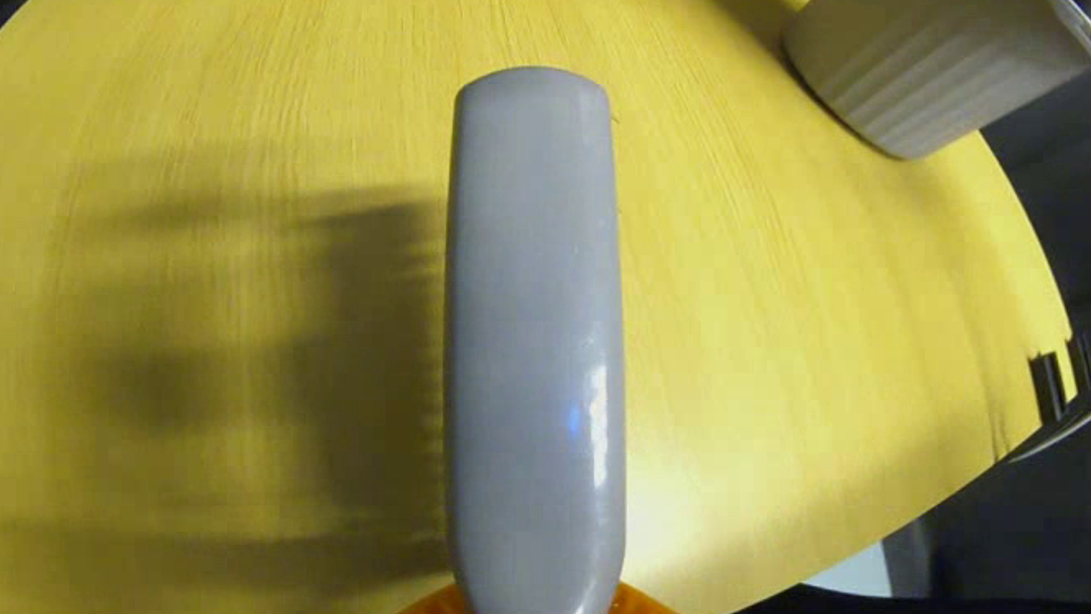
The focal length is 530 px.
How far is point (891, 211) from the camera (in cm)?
27.4
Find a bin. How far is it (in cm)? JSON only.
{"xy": [930, 38], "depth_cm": 18.7}
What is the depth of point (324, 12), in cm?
20.9
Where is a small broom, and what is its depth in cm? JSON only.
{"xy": [535, 367], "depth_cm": 8.8}
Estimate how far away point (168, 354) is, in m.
0.153
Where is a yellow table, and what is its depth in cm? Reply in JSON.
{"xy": [181, 236], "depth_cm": 16.4}
